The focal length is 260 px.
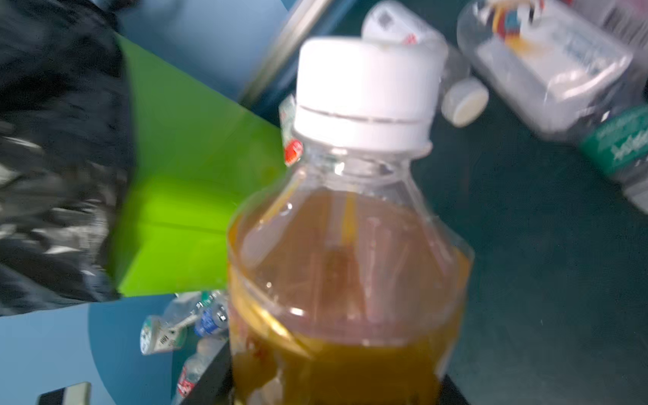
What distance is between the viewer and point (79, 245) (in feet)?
0.739

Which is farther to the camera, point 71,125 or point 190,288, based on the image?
point 190,288

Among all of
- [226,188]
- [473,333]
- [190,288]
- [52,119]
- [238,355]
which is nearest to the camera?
[238,355]

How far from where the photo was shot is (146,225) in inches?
10.19

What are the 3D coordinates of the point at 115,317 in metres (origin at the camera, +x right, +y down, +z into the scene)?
(-0.571, 0.293, 0.688)

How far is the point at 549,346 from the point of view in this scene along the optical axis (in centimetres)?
21.9

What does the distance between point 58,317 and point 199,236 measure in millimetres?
636

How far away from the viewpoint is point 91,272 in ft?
0.798

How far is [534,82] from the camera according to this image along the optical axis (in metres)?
0.204

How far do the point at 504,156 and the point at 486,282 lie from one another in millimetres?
117

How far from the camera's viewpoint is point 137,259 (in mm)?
295

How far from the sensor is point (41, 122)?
0.182 metres

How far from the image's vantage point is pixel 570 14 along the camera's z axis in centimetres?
19.6

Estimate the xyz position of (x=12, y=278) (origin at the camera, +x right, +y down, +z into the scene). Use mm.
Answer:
(-294, 67, 232)

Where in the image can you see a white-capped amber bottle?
[344,280]

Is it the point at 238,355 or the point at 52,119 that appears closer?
the point at 238,355

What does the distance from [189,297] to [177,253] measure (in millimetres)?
322

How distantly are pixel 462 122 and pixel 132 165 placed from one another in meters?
0.317
